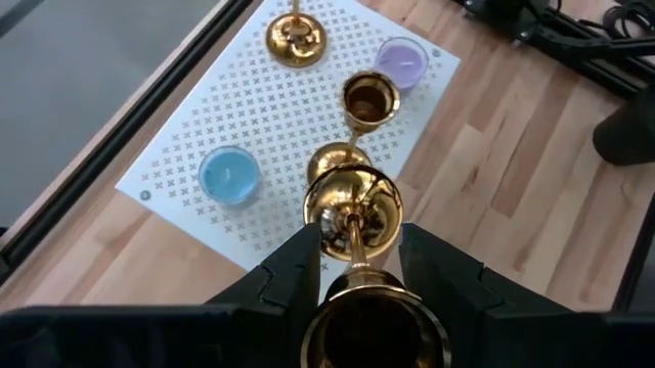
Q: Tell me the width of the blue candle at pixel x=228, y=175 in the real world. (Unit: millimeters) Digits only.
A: 52
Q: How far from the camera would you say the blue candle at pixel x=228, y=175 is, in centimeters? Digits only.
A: 28.9
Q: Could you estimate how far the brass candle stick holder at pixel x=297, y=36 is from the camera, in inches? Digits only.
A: 14.1
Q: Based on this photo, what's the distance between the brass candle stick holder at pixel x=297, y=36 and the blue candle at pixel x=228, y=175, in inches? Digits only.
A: 6.9
